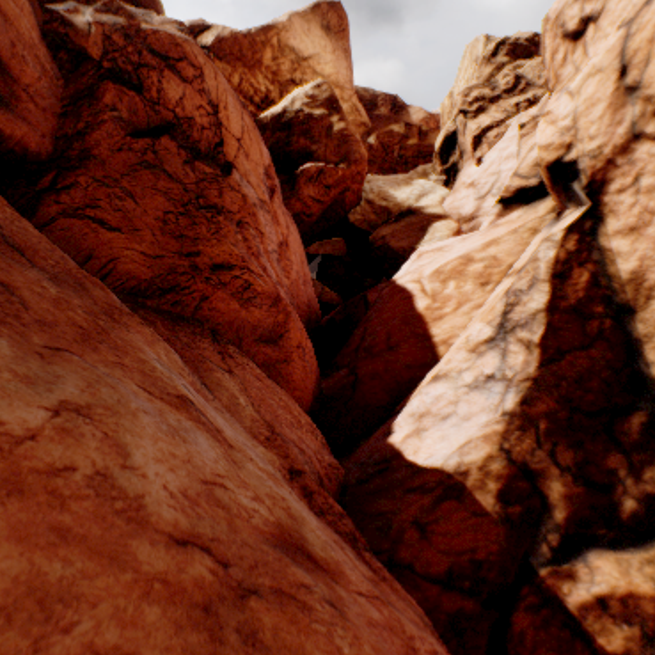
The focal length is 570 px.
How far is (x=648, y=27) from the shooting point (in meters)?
13.3

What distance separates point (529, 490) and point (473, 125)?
35800 millimetres

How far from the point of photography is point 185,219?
52.9 feet

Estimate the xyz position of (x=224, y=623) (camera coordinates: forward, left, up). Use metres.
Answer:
(5.17, 0.95, -2.59)

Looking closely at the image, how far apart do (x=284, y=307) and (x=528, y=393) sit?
6580mm

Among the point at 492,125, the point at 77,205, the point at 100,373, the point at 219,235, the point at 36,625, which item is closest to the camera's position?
the point at 36,625

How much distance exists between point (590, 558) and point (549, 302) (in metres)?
5.37

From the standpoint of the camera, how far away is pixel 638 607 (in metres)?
11.9

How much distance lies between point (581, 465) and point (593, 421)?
994 mm

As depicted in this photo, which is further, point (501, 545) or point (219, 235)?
point (219, 235)

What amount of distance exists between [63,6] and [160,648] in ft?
69.2

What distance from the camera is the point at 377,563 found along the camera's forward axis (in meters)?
9.71

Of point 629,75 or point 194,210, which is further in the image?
point 194,210

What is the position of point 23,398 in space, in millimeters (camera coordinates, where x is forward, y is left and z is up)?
(5079, 2883, -666)

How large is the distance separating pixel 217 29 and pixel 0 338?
178ft

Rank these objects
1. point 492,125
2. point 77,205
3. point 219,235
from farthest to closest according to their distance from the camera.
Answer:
point 492,125 > point 219,235 > point 77,205

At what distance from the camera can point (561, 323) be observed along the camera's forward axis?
14.0m

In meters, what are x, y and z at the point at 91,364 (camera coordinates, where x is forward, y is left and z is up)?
(6.56, 2.87, -0.44)

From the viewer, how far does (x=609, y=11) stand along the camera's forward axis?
16.2m

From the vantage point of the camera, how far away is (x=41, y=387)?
5451mm

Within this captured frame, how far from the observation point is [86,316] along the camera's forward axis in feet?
25.6

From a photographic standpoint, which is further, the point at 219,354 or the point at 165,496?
the point at 219,354

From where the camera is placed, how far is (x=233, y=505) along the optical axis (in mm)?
6773
